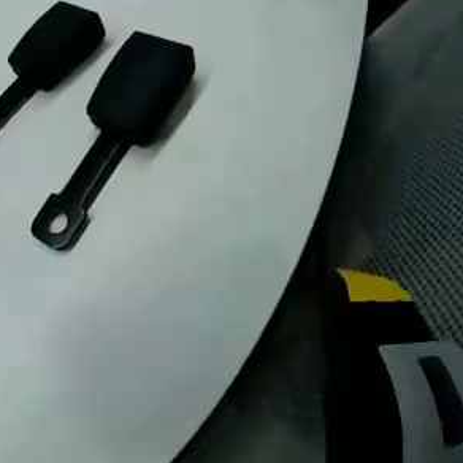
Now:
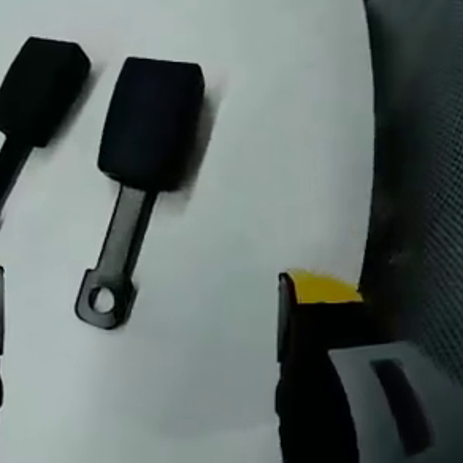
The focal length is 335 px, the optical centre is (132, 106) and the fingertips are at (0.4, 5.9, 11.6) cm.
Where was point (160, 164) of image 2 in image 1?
[140, 121]
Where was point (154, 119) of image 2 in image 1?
[143, 80]
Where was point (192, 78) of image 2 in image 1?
[184, 57]
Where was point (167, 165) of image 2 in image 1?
[145, 124]
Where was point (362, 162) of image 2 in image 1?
[325, 155]
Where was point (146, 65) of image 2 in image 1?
[148, 40]
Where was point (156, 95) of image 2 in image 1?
[149, 65]
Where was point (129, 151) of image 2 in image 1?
[115, 105]
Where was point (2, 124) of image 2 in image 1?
[16, 65]
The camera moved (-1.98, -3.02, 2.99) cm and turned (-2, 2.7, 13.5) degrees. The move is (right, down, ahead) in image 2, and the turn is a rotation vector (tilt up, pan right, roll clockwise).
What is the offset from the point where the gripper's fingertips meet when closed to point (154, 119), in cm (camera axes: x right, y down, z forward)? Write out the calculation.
In image 1: (143, 80)
Lens distortion: small
Corrected for the turn = (143, 80) rotated by (2, -2.7, -13.5) degrees = (120, 68)
Parallax in y = 68 − 119 = -51 px
Pixels from centre = 68 − 106 = -38 px
Depth = (focal length × move down − pixels from centre × move ahead) / parallax = (335 × (-3.02) − (-38) × 2.99) / (-51) = (-1011.7 − (-113.62)) / (-51) = -898.08 / (-51) = 17.6 cm
Right of the camera = (x − centre x) × depth / focal length = (154 − 132) × 17.6 / 335 = 1.2 cm
Down from the camera = (y − centre y) × depth / focal length = (119 − 106) × 17.6 / 335 = 0.7 cm
From the fingertips = (right, down, depth) − fingertips = (1.2, 0.7, 17.6) − (0.4, 5.9, 11.6) = (0.8, -5.2, 6.0) cm
Between the fingers? no
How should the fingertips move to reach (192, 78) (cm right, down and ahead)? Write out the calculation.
In image 1: (184, 57)
Lens distortion: small
Corrected for the turn = (184, 57) rotated by (2, -2.7, -13.5) degrees = (154, 36)
Parallax in y = 36 − 78 = -42 px
Pixels from centre = 36 − 106 = -70 px
Depth = (focal length × move down − pixels from centre × move ahead) / parallax = (335 × (-3.02) − (-70) × 2.99) / (-42) = (-1011.7 − (-209.3)) / (-42) = -802.4 / (-42) = 19.1 cm
Right of the camera = (x − centre x) × depth / focal length = (192 − 132) × 19.1 / 335 = 3.4 cm
Down from the camera = (y − centre y) × depth / focal length = (78 − 106) × 19.1 / 335 = -1.6 cm
From the fingertips = (right, down, depth) − fingertips = (3.4, -1.6, 19.1) − (0.4, 5.9, 11.6) = (3.0, -7.5, 7.5) cm
Between the fingers? no
